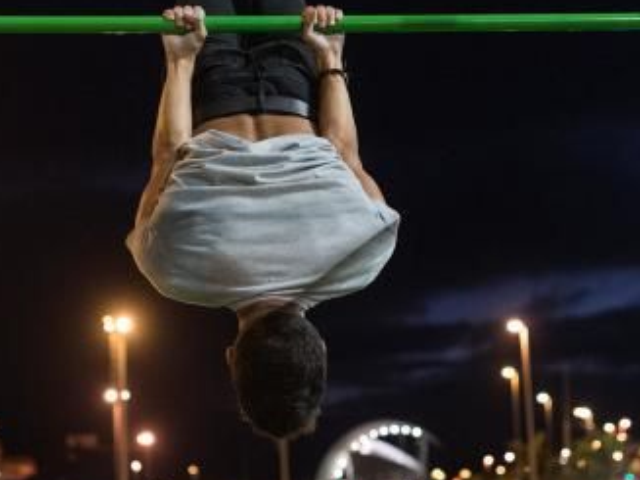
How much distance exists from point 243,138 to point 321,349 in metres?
0.75

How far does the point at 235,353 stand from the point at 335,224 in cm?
52

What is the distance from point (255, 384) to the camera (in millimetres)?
4583

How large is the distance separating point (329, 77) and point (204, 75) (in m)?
0.45

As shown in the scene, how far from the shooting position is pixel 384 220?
468 centimetres

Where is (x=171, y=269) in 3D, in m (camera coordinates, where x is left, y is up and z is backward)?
(0.46, -0.09, -4.58)

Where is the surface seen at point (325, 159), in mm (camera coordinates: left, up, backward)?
(-18, 252, -4697)

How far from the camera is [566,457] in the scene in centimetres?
6445

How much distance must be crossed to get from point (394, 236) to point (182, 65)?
867 millimetres

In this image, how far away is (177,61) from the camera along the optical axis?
4.74 m

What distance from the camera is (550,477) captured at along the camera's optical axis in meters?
53.4

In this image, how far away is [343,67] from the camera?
5017mm

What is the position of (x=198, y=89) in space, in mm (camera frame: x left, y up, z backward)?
(414, 514, -5082)

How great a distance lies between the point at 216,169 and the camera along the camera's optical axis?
4574 millimetres

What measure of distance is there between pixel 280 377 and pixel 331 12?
45.3 inches

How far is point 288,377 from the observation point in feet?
15.0

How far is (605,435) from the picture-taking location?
214 ft

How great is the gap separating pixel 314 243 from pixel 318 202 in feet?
0.41
